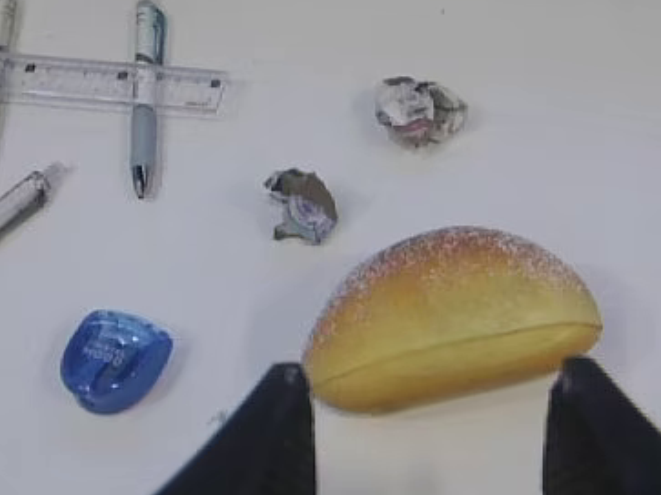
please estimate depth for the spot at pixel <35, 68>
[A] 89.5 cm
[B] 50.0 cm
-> [B] 50.0 cm
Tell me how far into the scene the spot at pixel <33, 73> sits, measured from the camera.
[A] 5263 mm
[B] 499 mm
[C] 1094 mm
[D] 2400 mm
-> [B] 499 mm
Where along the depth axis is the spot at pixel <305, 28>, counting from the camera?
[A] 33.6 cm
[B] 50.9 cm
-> [B] 50.9 cm
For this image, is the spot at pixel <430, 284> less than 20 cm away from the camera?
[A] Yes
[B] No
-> [B] No
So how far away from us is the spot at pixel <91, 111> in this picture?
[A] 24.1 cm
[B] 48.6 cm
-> [B] 48.6 cm
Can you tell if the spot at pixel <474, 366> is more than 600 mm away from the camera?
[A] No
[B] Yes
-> [A] No
